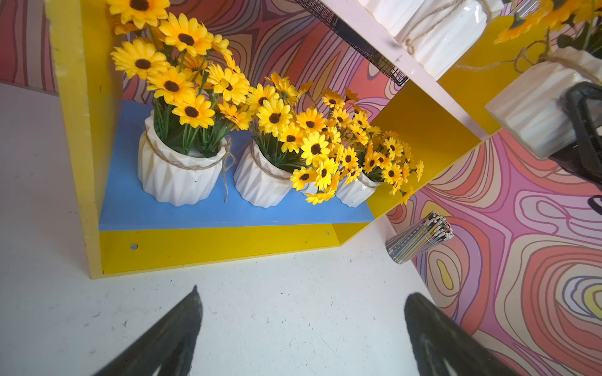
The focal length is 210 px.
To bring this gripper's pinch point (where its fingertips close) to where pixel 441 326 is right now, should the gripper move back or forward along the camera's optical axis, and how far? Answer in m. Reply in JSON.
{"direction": "back", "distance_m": 0.023}

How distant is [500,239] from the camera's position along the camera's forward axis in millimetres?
632

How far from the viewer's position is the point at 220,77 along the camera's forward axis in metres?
0.183

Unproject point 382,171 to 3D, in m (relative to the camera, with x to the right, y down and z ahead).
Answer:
(0.158, -0.025, 0.411)

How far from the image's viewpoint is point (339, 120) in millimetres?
344

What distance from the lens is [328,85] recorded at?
2.121ft

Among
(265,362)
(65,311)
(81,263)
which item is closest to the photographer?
(65,311)

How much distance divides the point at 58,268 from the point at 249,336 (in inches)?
10.94

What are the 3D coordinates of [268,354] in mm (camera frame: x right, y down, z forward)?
(-56, 265, 350)

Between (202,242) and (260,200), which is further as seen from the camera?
(202,242)

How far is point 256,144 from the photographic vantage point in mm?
294

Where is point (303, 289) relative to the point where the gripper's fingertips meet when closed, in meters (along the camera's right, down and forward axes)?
(0.003, 0.161, 0.360)

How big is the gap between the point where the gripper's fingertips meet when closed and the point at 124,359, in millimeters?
62

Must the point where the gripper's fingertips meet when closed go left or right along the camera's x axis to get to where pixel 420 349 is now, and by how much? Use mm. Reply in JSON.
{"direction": "right", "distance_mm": 47}

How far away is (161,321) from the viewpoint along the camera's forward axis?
7.5cm

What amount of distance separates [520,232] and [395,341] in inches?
18.43

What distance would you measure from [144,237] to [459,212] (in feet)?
2.891

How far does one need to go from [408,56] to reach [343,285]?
0.480m

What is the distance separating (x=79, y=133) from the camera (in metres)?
0.138

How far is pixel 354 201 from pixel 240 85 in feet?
1.124

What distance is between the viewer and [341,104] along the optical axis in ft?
1.080

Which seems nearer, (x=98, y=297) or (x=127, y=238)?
(x=98, y=297)

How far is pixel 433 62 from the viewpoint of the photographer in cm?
23.2

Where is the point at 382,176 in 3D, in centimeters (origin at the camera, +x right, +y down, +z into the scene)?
(15.1, -1.5, 39.7)

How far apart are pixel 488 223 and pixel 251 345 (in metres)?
0.750

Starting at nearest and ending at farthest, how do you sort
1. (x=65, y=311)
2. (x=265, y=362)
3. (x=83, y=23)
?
(x=83, y=23), (x=65, y=311), (x=265, y=362)

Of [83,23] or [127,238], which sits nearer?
[83,23]
